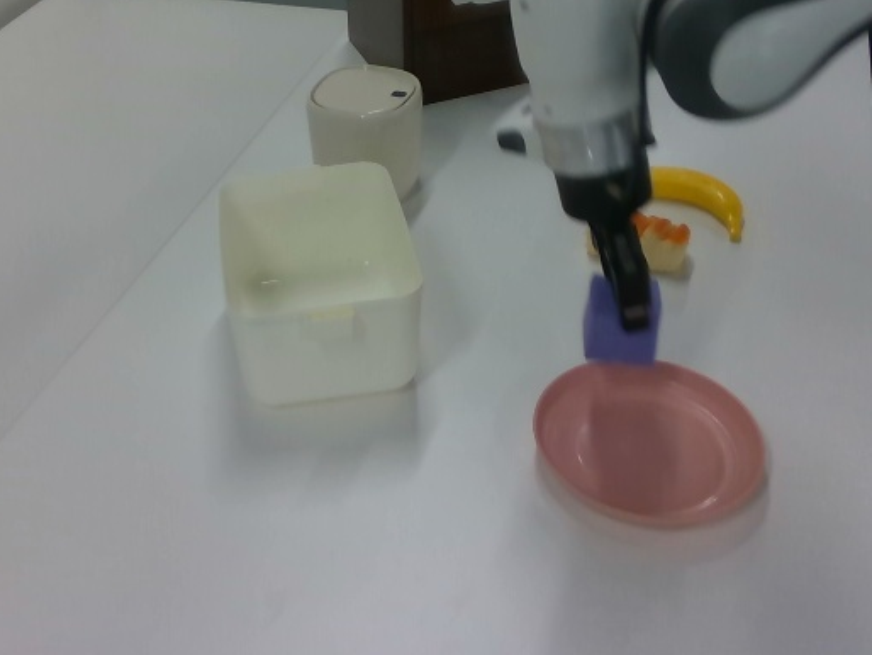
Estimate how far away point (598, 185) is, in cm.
81.5
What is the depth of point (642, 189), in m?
0.83
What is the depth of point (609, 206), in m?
0.83
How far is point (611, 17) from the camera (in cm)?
73.5
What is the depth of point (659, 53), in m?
0.70
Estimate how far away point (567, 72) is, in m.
0.75
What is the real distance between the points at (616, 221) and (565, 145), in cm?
8.5
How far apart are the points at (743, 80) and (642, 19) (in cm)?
10.1
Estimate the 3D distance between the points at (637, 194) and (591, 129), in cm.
8.1
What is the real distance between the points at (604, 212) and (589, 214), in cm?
1.2
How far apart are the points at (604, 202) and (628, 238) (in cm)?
4.1
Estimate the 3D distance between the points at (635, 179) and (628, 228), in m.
0.04
